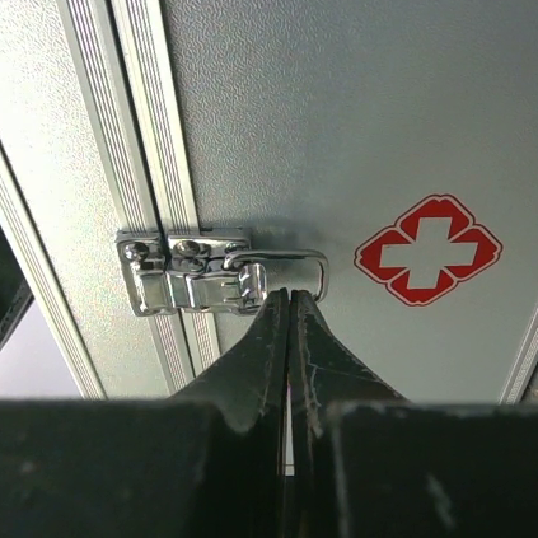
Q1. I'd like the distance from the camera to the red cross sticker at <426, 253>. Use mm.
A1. I'd say 151 mm.

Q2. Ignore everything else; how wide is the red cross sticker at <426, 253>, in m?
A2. The red cross sticker at <426, 253>: about 0.031 m.

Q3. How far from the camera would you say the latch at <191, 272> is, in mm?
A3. The depth is 144 mm.

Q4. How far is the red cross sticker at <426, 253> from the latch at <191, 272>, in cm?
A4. Roughly 6.4 cm.

